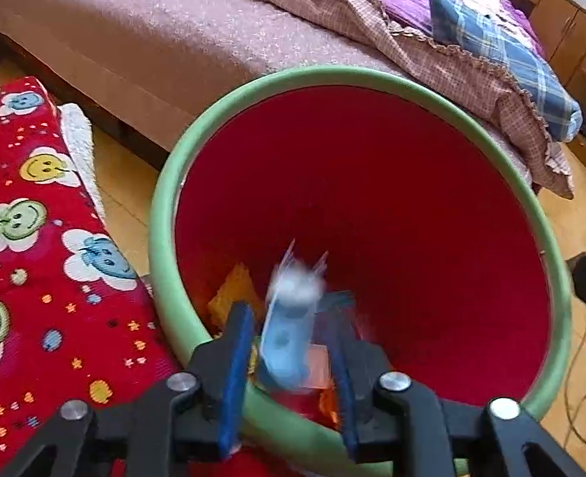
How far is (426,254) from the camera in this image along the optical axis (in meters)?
0.294

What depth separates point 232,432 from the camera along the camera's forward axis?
0.238ft

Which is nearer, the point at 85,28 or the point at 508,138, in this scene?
the point at 508,138

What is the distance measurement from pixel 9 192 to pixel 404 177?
0.272 metres

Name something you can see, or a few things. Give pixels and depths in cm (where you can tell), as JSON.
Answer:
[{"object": "bin", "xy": [204, 321]}, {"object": "blue scrap", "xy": [290, 332], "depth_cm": 10.9}]

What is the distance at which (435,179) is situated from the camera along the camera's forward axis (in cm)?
26.4

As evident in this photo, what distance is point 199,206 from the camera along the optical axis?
0.663ft

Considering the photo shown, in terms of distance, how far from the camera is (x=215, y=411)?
74mm

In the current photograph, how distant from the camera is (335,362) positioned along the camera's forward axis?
93mm

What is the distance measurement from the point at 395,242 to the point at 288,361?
0.750 feet

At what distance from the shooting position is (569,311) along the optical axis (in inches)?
6.40

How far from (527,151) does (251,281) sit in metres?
0.459

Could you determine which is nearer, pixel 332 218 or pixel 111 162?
pixel 332 218

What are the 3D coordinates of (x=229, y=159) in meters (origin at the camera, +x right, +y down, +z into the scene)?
(-0.038, -0.047, 0.212)

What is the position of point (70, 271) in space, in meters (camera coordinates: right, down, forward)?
(-0.097, 0.016, 0.137)

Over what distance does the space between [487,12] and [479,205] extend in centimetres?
126.5

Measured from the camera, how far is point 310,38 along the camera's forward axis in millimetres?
563

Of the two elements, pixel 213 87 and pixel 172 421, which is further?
pixel 213 87
